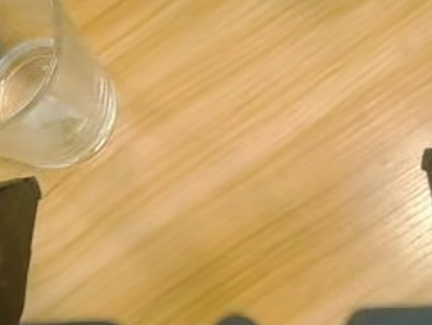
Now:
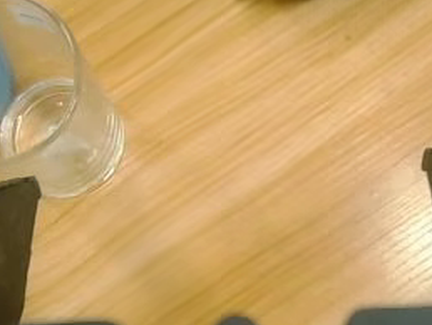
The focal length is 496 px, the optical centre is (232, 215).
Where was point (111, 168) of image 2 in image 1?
[103, 137]
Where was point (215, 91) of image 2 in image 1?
[215, 51]
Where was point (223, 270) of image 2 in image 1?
[225, 246]
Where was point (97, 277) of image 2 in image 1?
[92, 254]
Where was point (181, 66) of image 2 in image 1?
[178, 24]
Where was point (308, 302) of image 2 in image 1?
[316, 279]
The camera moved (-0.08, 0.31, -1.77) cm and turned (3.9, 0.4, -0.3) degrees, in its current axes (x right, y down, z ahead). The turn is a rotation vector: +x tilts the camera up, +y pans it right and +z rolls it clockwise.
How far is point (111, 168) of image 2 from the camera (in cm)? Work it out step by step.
Same point in image 1: (103, 137)
Lens distortion: small
Without the rotation = (103, 137) rotated by (-3.9, -0.4, 0.3) degrees = (101, 170)
Parallax in x = 101 − 111 = -10 px
Pixels from centre = 101 − 232 = -131 px
Depth = (focal length × move right − pixels from centre × move ahead) ÷ parallax = (496 × (-0.08) − (-131) × (-1.77)) ÷ (-10) = (-39.68 − 231.87) ÷ (-10) = -271.55 ÷ (-10) = 27.2 cm
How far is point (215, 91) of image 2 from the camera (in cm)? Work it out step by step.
Same point in image 1: (215, 51)
Lens distortion: small
Without the rotation = (215, 51) rotated by (-3.9, -0.4, 0.3) degrees = (213, 88)
Parallax in y = 88 − 91 = -3 px, too small to triangulate
Estimated depth ≈ 27.8 cm
